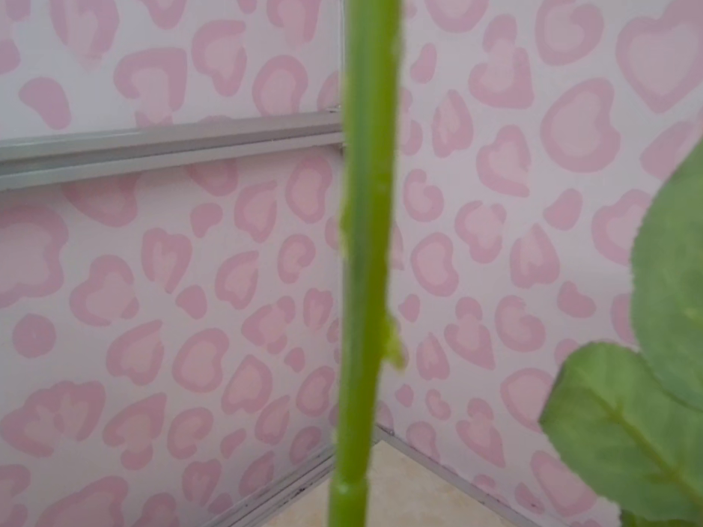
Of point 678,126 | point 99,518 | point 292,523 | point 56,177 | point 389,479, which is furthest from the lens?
point 389,479

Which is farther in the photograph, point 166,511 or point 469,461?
point 469,461

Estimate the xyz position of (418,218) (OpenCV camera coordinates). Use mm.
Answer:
(78, -47, 608)

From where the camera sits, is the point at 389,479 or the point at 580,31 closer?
the point at 580,31

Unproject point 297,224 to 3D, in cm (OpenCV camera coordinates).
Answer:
(-6.5, -4.0, 60.3)

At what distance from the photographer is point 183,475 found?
560mm

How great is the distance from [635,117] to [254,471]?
1.828 ft

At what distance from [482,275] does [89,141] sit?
39.9cm

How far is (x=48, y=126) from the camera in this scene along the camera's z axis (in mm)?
399

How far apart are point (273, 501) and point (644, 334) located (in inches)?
22.66

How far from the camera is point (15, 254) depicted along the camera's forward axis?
39.8 centimetres

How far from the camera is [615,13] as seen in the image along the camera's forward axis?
433 millimetres

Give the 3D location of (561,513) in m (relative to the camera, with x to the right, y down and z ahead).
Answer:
(0.235, 0.263, 0.547)

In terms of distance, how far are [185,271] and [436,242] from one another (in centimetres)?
28.5

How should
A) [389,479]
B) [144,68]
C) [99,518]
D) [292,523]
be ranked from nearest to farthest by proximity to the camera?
[144,68], [99,518], [292,523], [389,479]

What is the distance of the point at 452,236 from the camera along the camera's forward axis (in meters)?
0.580

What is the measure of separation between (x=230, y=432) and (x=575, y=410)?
53.8cm

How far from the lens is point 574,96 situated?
46.5 cm

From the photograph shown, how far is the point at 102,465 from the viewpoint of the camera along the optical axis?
1.595ft

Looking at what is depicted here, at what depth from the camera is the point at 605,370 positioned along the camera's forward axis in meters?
0.123

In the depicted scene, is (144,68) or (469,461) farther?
(469,461)

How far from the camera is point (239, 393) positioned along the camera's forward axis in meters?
0.594

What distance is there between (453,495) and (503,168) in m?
0.357
